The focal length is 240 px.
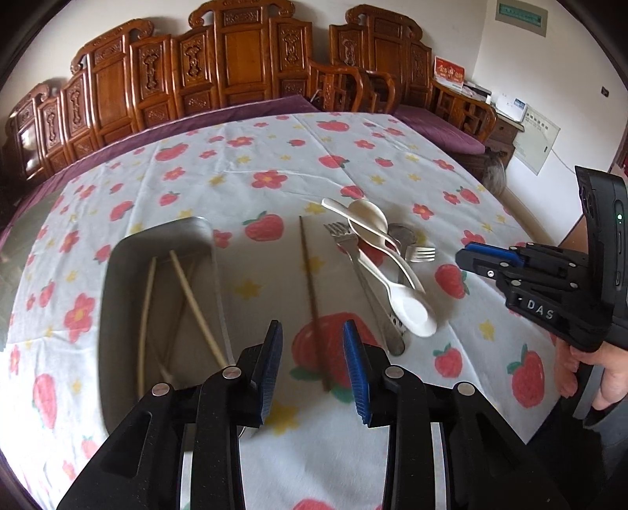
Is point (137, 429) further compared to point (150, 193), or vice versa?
point (150, 193)

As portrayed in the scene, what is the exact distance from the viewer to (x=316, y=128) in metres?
0.493

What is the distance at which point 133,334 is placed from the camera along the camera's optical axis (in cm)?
19.1

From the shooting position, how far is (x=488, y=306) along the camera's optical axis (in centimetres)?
23.9

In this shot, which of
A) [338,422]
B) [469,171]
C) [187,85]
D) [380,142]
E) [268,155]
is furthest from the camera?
[469,171]

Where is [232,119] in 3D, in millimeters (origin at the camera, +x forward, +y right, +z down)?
(790, -320, -585)

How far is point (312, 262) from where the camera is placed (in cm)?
26.1

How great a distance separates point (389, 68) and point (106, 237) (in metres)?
1.520

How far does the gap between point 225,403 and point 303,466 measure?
0.465ft

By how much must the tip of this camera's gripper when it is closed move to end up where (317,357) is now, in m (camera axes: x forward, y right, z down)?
(0.069, 0.004, 0.044)

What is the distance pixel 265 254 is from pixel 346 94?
0.775 m

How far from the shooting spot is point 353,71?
0.598 meters

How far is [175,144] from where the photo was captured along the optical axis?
0.441 meters

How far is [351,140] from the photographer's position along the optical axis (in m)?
0.462

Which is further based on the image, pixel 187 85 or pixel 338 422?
pixel 187 85

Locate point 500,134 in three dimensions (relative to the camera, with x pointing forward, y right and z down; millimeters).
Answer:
(1006, 1185, -841)

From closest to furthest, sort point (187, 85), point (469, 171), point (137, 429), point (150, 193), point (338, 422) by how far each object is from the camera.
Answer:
point (137, 429)
point (338, 422)
point (150, 193)
point (187, 85)
point (469, 171)

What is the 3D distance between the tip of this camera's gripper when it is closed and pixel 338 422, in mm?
100

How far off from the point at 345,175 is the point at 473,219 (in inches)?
9.09

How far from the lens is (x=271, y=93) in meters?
0.960

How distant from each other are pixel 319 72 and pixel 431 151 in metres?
0.750

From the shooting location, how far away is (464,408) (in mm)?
55

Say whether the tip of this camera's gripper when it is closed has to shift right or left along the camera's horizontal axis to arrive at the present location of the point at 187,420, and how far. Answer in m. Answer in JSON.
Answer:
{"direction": "left", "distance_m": 0.042}

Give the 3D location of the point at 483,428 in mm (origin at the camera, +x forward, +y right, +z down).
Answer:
(48, 53, 50)

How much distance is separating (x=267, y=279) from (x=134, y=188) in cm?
33.6

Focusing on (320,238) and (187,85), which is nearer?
(320,238)

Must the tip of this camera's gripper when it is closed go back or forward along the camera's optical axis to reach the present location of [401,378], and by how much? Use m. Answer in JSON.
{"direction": "back", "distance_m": 0.057}
